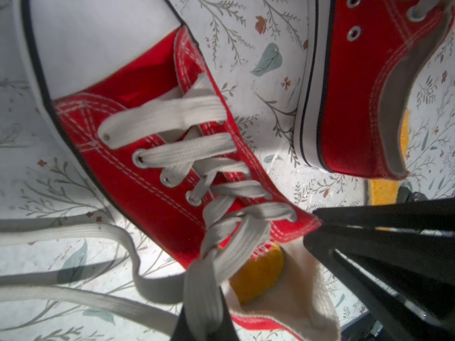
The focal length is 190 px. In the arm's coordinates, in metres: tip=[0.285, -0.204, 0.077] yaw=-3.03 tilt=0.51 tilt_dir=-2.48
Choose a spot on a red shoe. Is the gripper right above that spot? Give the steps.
Red shoe: at (374, 41)
Spot straight below the gripper: (168, 224)
Offset right in the image ≈ 0.127 m
Offset up in the image ≈ 0.121 m
Image right, in the arm's axes = (cos(yaw), sin(yaw)) = (cos(-3.03), sin(-3.03)) = (-0.994, -0.111)
Image up, in the arm's axes = (-sin(yaw), cos(yaw)) = (0.111, -0.994)
Move = offset right · image right + offset up · image up = 0.127 · (-0.994, -0.111) + 0.121 · (0.111, -0.994) = (-0.113, -0.134) m
Target = tip + move = (0.285, -0.204) + (-0.113, -0.134) = (0.172, -0.338) m
Length of the move = √((-0.113)² + (-0.134)²) = 0.175 m
Lined up (within 0.02 m)? 0.175 ≥ 0.02, so no
